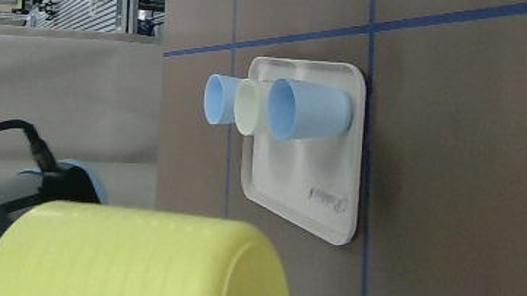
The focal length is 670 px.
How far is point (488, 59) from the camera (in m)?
0.620
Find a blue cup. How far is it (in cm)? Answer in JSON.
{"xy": [305, 111], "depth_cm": 78.2}
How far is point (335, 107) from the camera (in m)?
0.801
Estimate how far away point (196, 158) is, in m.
1.298
